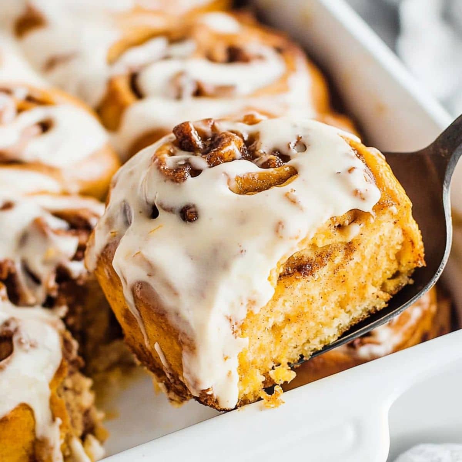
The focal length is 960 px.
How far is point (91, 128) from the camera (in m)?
0.382
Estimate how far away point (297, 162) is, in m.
0.272
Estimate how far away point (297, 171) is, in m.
0.270
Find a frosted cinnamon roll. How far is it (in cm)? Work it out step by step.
Location: (250, 250)
Edge pixels: (111, 305), (400, 187)
Apparent span = √((400 - 111)² + (305 - 187)²) = 312 px
Physical span ≈ 8.8 cm
Distance = focal length · physical span / apparent span = 960 · 8.8 / 312 = 27.1 cm
